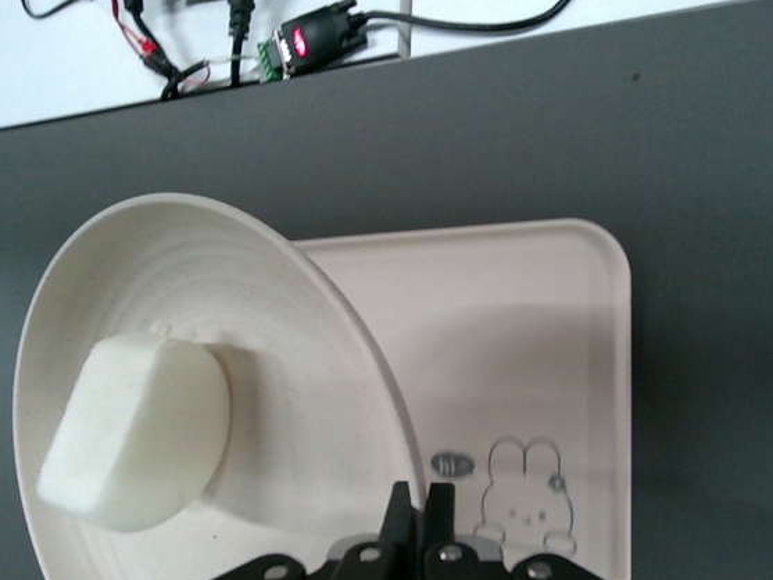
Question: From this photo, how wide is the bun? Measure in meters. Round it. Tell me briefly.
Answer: Somewhere near 0.05 meters.

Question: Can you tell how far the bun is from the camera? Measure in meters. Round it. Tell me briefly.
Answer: Roughly 0.17 meters from the viewpoint.

